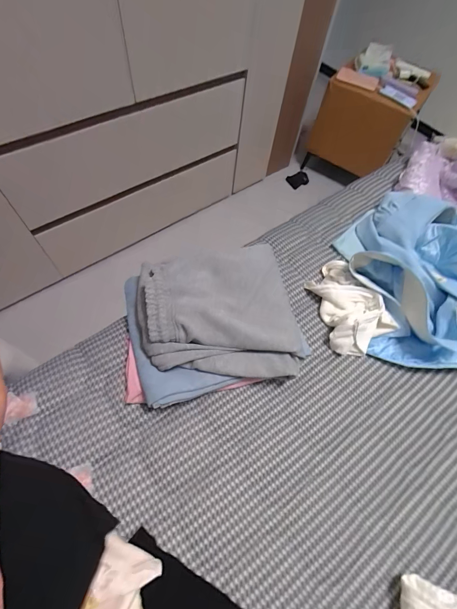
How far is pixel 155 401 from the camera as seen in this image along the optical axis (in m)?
0.511

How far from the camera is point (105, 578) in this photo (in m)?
0.403

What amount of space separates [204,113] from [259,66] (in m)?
0.341

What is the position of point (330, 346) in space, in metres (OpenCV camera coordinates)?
(0.220, 0.092, 0.647)

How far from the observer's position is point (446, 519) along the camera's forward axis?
0.516 meters

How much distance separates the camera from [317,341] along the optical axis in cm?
64.9

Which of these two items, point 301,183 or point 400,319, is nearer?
point 400,319

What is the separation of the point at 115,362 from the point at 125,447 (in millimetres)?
157

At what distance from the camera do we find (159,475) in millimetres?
506

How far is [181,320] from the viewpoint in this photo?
0.521 m

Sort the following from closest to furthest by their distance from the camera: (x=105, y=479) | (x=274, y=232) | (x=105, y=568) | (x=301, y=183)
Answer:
(x=105, y=568) → (x=105, y=479) → (x=274, y=232) → (x=301, y=183)

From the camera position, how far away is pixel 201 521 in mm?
483

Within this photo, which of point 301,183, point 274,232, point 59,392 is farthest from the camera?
point 301,183

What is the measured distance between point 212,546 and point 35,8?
87.1 centimetres

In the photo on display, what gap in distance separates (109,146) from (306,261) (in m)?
0.833

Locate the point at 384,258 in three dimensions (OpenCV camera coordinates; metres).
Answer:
(0.336, -0.098, 0.639)

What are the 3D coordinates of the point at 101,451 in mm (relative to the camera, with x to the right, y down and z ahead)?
(-219, 252, 511)

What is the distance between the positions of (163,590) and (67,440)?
0.302 m

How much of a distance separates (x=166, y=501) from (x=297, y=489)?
0.224 metres

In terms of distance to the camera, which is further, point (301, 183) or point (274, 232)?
point (301, 183)

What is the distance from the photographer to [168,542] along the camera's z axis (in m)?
0.468

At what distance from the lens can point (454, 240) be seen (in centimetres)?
67.8

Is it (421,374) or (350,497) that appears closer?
(350,497)
